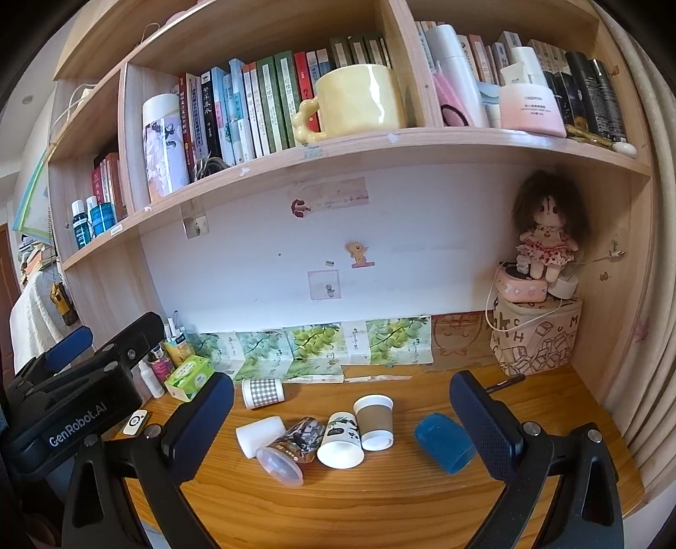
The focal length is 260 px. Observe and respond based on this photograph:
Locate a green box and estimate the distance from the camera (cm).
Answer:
(190, 376), 57.0 cm

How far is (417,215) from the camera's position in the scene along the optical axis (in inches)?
19.84

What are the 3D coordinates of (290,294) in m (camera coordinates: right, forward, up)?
(-0.123, 0.619, 0.009)

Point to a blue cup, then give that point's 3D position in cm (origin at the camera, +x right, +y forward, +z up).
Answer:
[445, 442], at (15.7, 33.2, -22.1)

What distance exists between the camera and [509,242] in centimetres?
48.9

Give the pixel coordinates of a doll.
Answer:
(545, 249)

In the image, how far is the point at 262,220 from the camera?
21.77 inches

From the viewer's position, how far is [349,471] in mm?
365

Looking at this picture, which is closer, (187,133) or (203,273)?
(187,133)

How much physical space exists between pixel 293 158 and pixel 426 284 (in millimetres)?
428

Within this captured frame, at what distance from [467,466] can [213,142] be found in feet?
2.21

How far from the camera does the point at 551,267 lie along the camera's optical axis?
38.7 centimetres

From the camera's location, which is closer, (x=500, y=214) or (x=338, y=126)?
(x=338, y=126)

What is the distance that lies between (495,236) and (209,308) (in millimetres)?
755

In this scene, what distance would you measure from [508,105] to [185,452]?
14.12 inches

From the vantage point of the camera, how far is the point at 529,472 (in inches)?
1.76

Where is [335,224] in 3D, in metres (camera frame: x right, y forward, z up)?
(-0.015, 0.538, 0.155)

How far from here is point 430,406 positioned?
0.46 meters

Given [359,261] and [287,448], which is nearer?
[287,448]

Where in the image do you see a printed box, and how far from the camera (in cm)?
(537,338), 42.1 cm

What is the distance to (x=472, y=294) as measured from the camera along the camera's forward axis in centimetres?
55.3
